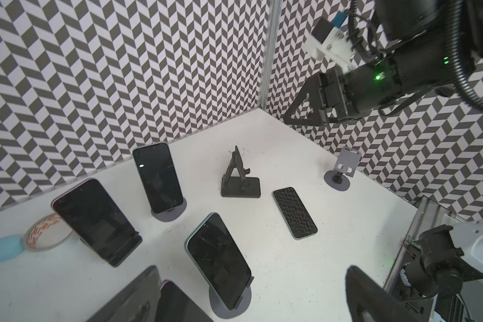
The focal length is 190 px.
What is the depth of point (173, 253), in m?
0.431
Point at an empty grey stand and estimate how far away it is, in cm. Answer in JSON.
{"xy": [340, 171], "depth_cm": 59.3}
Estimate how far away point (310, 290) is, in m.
0.407
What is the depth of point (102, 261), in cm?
40.5
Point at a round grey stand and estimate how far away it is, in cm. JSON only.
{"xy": [245, 301], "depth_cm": 38.1}
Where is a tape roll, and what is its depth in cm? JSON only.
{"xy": [44, 230], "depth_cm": 42.9}
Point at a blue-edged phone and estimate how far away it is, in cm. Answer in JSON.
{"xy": [217, 261], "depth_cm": 31.4}
